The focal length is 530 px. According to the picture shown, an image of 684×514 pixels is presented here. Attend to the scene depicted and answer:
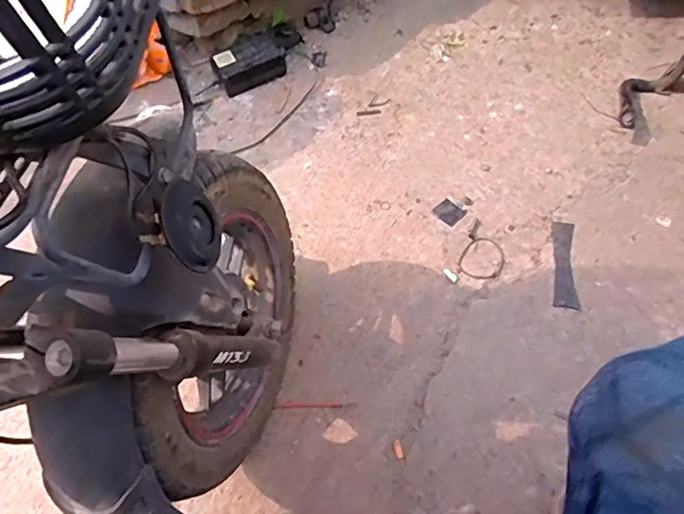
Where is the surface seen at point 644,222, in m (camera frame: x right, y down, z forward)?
(0.510, -0.057, 0.888)

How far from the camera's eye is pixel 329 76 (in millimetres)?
1149

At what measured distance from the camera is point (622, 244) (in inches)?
33.66

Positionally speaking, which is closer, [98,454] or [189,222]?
[189,222]

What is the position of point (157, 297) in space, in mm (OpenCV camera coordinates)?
(-148, 32, 423)

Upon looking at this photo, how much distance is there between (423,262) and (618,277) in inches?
11.90

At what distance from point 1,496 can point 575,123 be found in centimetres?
114.7

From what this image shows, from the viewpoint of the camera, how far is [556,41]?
3.858ft

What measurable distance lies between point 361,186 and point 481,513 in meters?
0.570

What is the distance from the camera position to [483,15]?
1227 millimetres

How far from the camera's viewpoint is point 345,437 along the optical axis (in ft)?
2.386

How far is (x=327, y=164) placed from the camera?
3.337 feet

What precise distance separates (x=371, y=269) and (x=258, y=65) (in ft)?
1.714

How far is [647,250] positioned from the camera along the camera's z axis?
0.845 m

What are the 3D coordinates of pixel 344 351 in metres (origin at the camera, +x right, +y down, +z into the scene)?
(0.004, 0.144, 0.803)

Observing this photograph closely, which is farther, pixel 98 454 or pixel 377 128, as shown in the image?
pixel 377 128

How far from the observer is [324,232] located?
0.927 meters

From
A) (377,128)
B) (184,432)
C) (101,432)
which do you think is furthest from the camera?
(377,128)

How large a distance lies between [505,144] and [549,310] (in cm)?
36.4

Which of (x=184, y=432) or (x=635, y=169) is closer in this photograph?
(x=184, y=432)

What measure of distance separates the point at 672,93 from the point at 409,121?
0.528 meters

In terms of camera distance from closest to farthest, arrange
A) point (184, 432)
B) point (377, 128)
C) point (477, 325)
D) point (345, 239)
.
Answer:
point (184, 432) → point (477, 325) → point (345, 239) → point (377, 128)

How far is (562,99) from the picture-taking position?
1070mm
